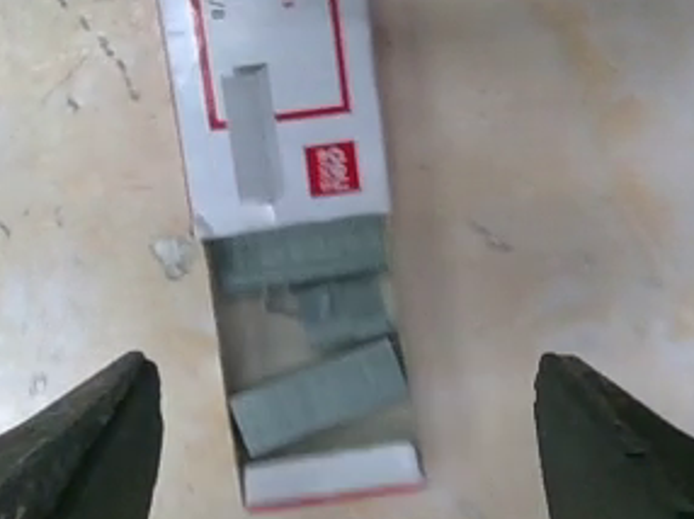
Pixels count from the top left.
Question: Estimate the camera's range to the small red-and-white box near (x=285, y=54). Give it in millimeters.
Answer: 177 millimeters

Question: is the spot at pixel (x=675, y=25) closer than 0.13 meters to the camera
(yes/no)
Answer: no

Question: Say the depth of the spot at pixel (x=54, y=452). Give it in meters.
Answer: 0.102 meters

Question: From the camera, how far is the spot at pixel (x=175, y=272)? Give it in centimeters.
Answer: 19.6 centimeters

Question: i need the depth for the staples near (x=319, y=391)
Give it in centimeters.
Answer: 19.3 centimeters

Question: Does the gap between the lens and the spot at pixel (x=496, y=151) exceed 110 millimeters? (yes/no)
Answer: yes

